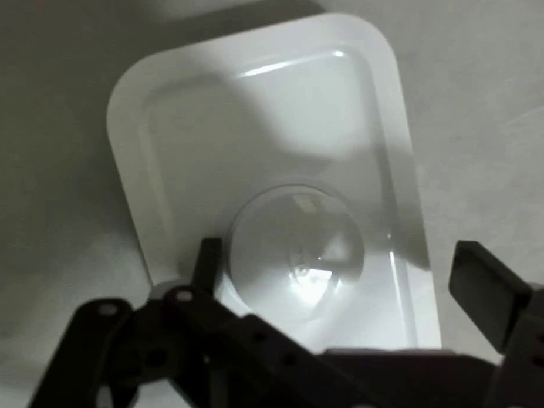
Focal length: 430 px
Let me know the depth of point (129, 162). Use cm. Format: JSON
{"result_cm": 16.1}

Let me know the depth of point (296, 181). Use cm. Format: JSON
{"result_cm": 17.9}

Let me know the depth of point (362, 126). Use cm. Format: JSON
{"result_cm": 18.0}

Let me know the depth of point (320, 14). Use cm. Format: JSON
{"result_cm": 18.1}

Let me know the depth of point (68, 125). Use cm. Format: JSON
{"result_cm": 16.7}

